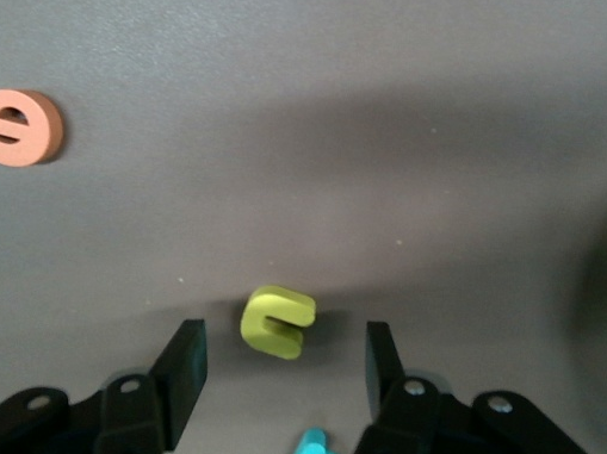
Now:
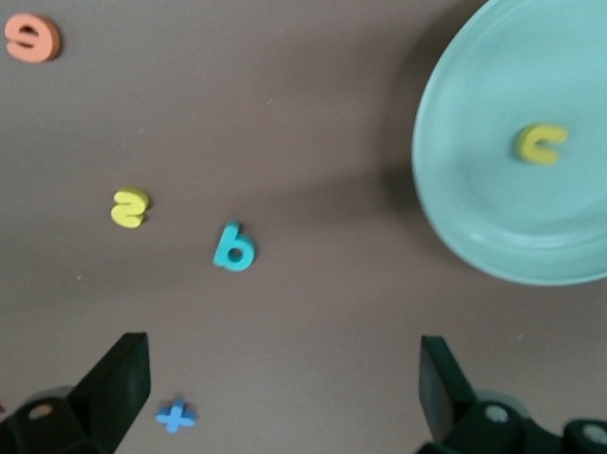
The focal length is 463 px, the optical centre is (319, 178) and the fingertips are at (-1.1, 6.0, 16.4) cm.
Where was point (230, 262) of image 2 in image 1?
out of view
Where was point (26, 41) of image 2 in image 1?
[8, 131]
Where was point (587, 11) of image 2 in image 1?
out of view
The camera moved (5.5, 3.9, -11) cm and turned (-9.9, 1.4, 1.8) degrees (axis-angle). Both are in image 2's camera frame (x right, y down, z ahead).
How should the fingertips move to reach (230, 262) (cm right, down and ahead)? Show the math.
Same point in image 1: out of view, so can't triangulate
Depth ~ 31.0 cm
Right of the camera = (x - centre x) * depth / focal length = (230 - 319) * 31.0 / 463 = -6.0 cm
Down from the camera = (y - centre y) * depth / focal length = (262 - 178) * 31.0 / 463 = 5.6 cm
From the fingertips = (right, down, depth) - fingertips = (-6.0, 5.6, 31.0) - (-1.1, 6.0, 16.4) = (-4.9, -0.4, 14.6) cm
Would closing now pinch that exact spot? no
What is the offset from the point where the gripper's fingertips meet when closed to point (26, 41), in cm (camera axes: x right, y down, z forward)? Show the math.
Same point in image 1: (8, 131)
Lens distortion: small
Without the rotation = (8, 131) rotated by (9.9, -1.4, -1.8) degrees = (-22, 57)
Shift in x = -22 - 26 = -48 px
Pixels from centre = -22 - 319 = -341 px
Depth = (focal length * move right - pixels from centre * move ahead) / shift = (463 * 5.5 - (-341) * (-11)) / (-48) = (2546.5 - 3751) / (-48) = -1204.5 / (-48) = 25.1 cm
Right of the camera ~ -16.1 cm
Down from the camera ~ -7.5 cm
From the fingertips = (right, down, depth) - fingertips = (-16.1, -7.5, 25.1) - (-1.1, 6.0, 16.4) = (-15.0, -13.5, 8.7) cm
Would closing now pinch that exact spot? no
